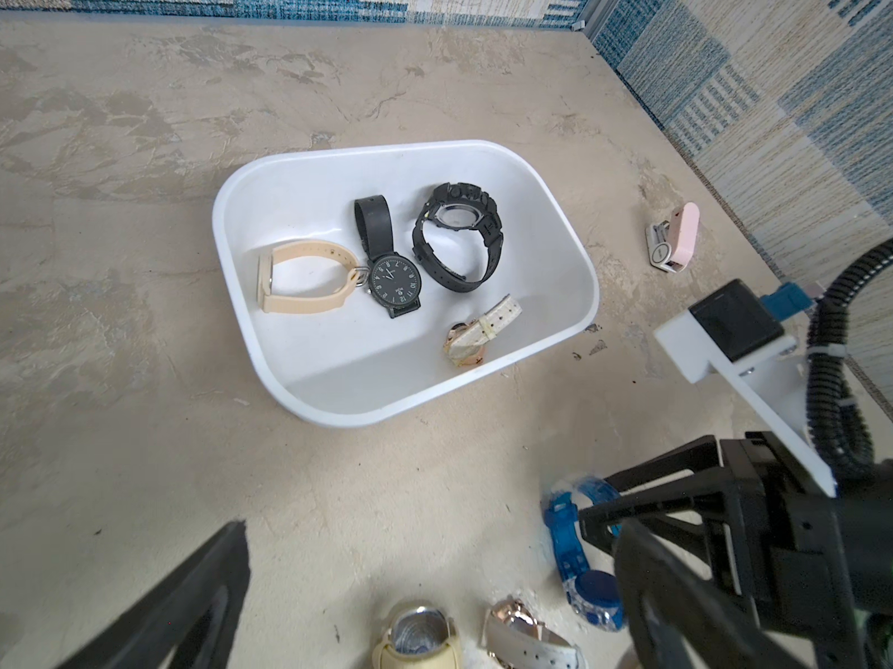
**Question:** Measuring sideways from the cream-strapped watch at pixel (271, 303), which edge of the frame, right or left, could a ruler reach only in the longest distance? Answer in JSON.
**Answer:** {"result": "right"}

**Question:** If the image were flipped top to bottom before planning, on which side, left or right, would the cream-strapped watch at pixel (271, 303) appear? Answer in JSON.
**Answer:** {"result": "left"}

